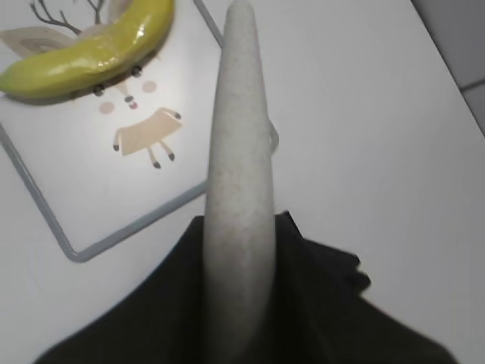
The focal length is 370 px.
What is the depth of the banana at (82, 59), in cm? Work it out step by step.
Real span ≈ 15.1 cm
Endpoints: (14, 95), (173, 13)
Span in pixels = √((173 - 14)² + (95 - 13)²) = 179 px
Distance = focal length · real span / span in pixels = 370 · 15.1 / 179 = 31.2 cm
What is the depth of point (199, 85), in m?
0.36
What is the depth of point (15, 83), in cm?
30.4
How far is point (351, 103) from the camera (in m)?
0.39
